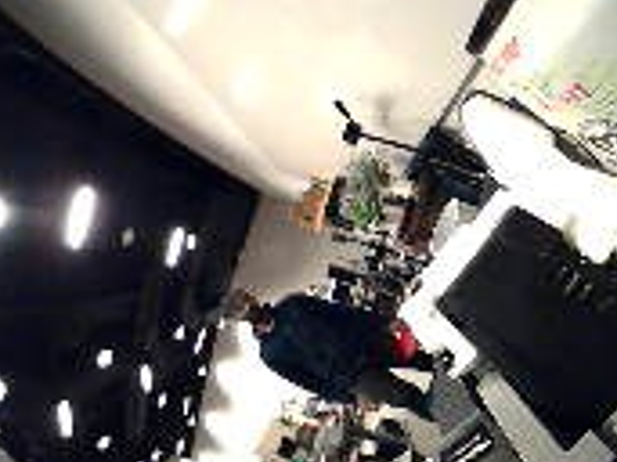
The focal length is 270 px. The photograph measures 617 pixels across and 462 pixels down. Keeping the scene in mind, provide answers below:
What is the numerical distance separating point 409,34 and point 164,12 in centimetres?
101.9

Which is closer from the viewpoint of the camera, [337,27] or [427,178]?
[337,27]

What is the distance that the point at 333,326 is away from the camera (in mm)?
1512

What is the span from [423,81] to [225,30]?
78.1 cm

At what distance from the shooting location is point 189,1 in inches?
30.15

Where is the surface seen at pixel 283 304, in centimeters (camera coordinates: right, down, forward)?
(-15.3, 43.4, 162.0)

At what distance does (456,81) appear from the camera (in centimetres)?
66.6

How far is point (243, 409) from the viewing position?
21.839ft

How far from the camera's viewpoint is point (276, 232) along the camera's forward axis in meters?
6.930

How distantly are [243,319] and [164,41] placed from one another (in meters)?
1.544

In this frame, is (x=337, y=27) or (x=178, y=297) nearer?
(x=337, y=27)

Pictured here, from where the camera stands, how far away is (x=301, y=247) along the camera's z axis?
6.711 metres

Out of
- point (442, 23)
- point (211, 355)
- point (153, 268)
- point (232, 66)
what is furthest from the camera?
point (211, 355)

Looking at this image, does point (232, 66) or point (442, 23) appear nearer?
point (442, 23)

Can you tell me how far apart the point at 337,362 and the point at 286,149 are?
65.92 inches

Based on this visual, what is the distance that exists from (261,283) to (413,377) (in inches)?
160.38

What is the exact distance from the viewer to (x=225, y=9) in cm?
75.6

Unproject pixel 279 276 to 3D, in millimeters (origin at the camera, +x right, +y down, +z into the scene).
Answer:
(-715, 1107, 6813)

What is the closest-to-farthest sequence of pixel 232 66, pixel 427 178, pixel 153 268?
pixel 232 66
pixel 427 178
pixel 153 268

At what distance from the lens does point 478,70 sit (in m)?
0.592

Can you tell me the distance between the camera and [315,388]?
1.512 m

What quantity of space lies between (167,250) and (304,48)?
464.6 centimetres

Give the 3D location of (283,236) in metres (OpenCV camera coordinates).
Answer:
(-0.627, 0.142, 6.865)
